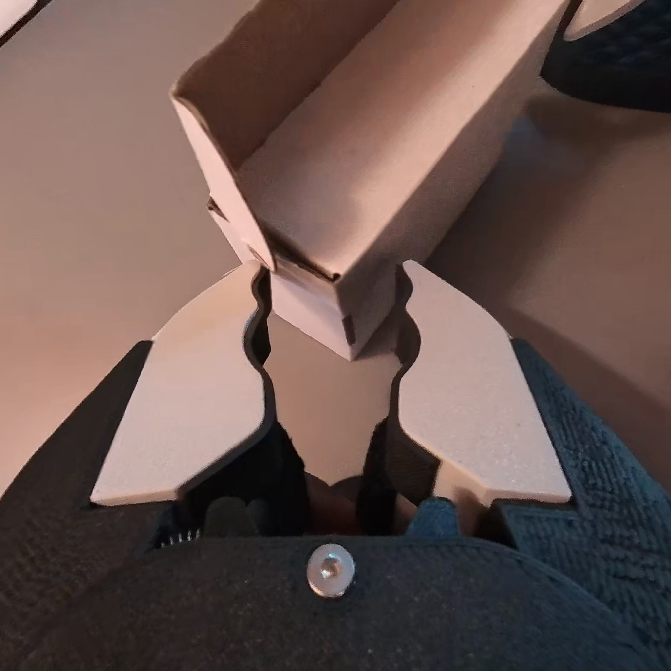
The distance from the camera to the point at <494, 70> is 12.5 cm.
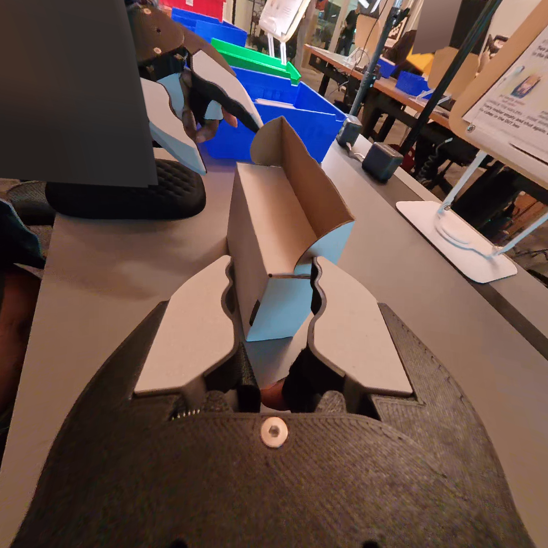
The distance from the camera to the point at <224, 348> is 7.3 cm.
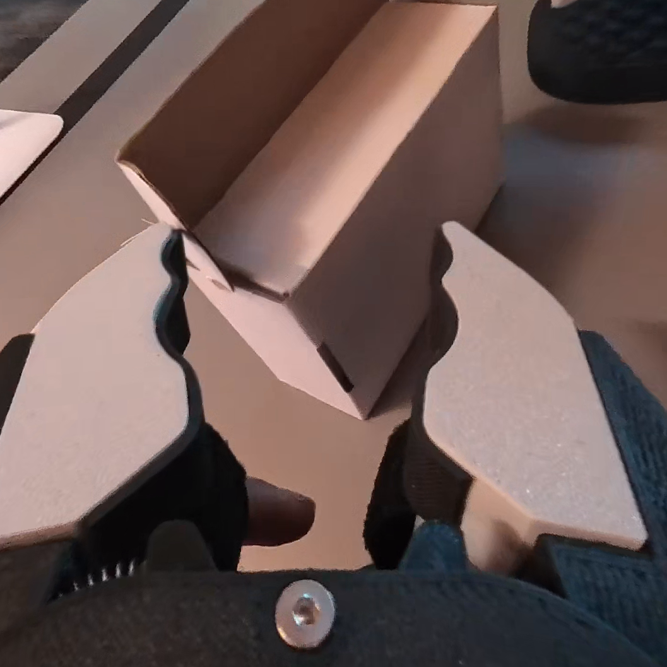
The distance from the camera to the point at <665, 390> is 21.1 cm.
